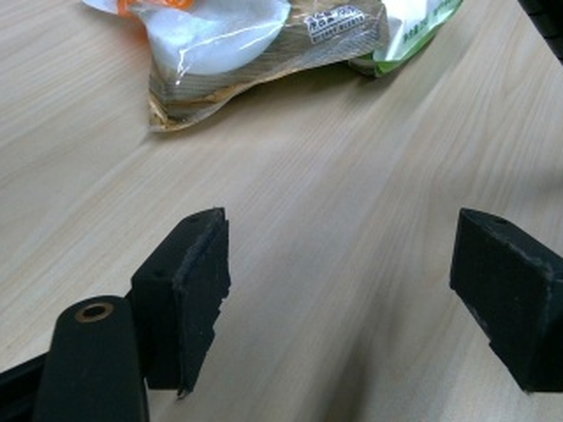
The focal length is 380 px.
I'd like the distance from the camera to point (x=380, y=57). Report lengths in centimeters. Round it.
I'd estimate 21 cm.
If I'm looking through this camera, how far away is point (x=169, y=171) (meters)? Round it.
The depth is 0.20 m.
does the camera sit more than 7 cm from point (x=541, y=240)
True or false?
True.
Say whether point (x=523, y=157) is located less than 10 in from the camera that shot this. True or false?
True.
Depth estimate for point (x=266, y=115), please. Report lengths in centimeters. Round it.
Roughly 23 cm from the viewpoint.
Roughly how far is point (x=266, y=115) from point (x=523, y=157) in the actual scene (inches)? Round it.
Close to 6 in.
